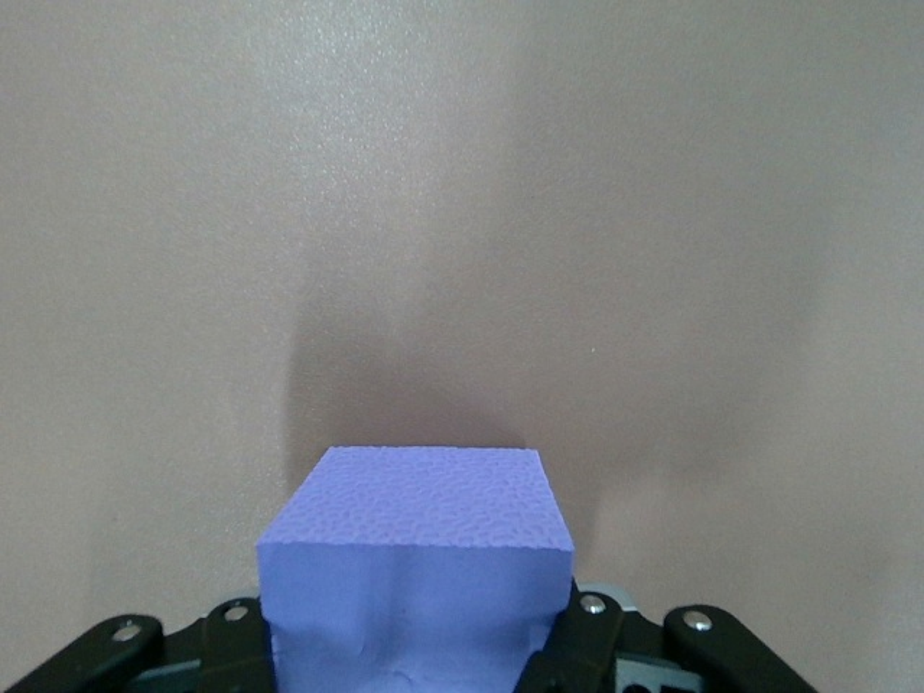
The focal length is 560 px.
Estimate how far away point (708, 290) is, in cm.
16.2
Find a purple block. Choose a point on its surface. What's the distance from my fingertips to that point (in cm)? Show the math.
Where the fingertips would meet: at (428, 552), depth ≈ 16.4 cm
Purple block: at (415, 563), depth ≈ 10.4 cm
Forward = object depth - fingertip depth = 10.4 - 16.4 = -6.0 cm
Right of the fingertips ≈ 0.1 cm
Down from the fingertips ≈ -2.0 cm
Total distance = sqrt(forward^2 + right^2 + down^2) = sqrt((-6.0)^2 + 0.1^2 + (-2.0)^2) = 6.3 cm
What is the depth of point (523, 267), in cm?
16.0
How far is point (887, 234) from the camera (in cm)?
16.1
